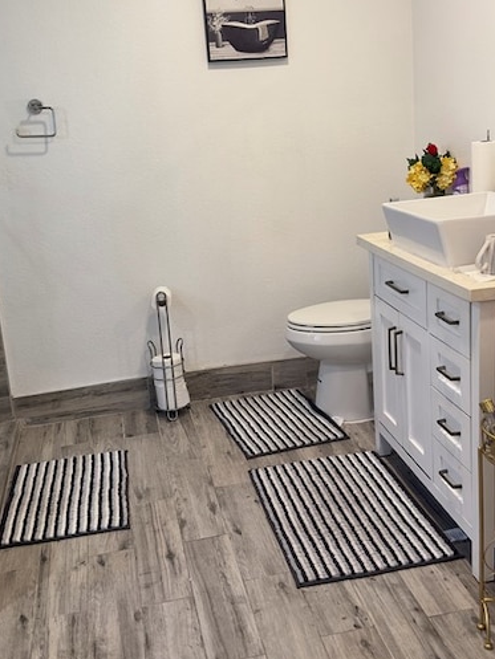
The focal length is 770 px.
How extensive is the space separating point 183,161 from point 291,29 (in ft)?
2.50

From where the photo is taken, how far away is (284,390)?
3812mm

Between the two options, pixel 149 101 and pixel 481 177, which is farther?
pixel 149 101

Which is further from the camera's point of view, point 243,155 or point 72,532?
point 243,155

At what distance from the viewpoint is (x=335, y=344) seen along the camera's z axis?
10.6 ft

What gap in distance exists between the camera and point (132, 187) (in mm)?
3472

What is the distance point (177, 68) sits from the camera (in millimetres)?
3368

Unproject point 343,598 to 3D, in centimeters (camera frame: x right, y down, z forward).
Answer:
(27, 76, 224)

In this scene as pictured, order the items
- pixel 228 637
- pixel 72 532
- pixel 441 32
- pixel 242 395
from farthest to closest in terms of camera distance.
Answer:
pixel 242 395, pixel 441 32, pixel 72 532, pixel 228 637

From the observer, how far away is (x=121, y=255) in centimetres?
354

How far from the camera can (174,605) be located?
2267mm

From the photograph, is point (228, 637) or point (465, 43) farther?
point (465, 43)

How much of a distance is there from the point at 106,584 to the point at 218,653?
494 millimetres

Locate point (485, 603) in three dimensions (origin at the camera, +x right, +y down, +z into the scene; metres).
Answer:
(0.62, 0.72, 2.05)

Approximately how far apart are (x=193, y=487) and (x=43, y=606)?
773mm

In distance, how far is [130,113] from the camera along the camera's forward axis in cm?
338

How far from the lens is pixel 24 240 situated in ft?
11.3

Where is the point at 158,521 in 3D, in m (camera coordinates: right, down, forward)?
(-0.31, 0.66, 2.72)

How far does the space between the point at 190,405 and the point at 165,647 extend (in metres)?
1.69

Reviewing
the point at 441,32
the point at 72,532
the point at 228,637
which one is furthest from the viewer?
the point at 441,32

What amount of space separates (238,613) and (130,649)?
0.31 m

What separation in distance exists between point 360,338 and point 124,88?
1.49 meters

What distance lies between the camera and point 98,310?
3.59 metres
